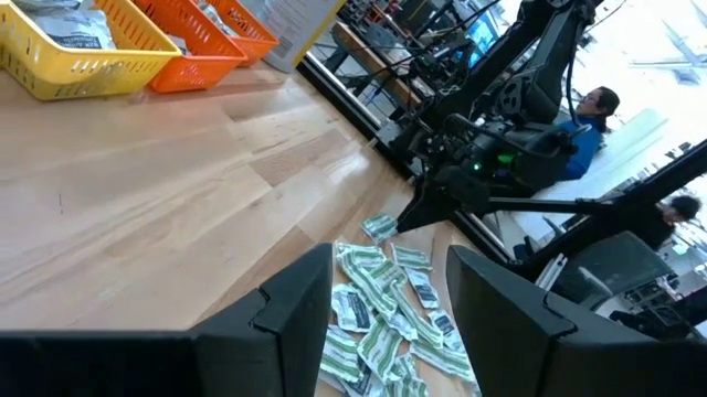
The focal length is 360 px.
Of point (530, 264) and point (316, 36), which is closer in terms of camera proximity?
point (316, 36)

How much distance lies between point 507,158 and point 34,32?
1.432 ft

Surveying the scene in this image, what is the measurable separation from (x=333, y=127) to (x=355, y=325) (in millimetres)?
406

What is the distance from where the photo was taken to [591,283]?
2398 mm

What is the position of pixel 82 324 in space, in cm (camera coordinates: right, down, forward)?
(-14.1, 6.4, 18.3)

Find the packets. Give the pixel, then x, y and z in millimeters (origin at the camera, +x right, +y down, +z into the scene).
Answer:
[387, 309], at (32, 110, 365)

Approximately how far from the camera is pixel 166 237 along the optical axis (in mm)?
252

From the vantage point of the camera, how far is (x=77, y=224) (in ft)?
0.71

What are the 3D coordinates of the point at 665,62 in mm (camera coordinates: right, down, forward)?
(3437, -1548, 3930)

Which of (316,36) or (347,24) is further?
(347,24)

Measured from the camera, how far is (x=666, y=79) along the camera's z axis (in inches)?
155.71

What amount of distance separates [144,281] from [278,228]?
0.460 ft

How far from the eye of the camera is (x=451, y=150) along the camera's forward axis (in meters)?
0.50

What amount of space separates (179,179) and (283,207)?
0.351 ft

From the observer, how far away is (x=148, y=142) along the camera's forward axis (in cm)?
30.3

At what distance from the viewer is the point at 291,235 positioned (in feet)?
1.15

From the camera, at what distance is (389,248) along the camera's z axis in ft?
1.56

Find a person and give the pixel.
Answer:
(591, 121)

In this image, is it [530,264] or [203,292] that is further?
[530,264]
